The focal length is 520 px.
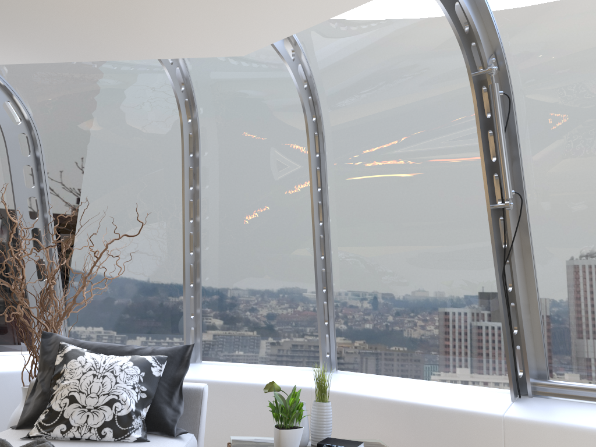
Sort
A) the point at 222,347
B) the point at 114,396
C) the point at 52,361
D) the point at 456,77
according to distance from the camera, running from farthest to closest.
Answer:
the point at 222,347, the point at 456,77, the point at 52,361, the point at 114,396

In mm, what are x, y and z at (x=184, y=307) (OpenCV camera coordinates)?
(-1012, 743, 4589)

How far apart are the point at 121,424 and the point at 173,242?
226 cm

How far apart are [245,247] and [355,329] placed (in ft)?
4.07

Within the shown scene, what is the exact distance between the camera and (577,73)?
10.6 ft

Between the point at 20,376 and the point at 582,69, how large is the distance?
485cm

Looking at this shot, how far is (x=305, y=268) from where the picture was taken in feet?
15.4

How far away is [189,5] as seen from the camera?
9.80 feet

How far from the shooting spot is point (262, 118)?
4.56 m

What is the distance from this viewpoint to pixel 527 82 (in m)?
3.43

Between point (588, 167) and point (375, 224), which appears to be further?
point (375, 224)

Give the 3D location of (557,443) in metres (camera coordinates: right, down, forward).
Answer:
(1.51, 1.28, 3.01)

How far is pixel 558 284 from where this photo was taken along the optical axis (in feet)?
11.3

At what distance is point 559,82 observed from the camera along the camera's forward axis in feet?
10.9

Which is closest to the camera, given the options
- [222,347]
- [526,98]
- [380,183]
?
[526,98]

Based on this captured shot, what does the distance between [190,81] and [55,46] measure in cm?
117

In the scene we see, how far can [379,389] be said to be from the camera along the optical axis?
3945 millimetres

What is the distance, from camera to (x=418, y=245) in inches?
160

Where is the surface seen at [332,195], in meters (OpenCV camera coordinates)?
(0.30, -0.24, 4.54)

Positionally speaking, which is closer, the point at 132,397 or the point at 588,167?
the point at 132,397

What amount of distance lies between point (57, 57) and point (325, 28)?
1931 millimetres

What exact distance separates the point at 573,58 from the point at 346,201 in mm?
1982

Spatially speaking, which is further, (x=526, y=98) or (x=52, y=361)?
(x=526, y=98)
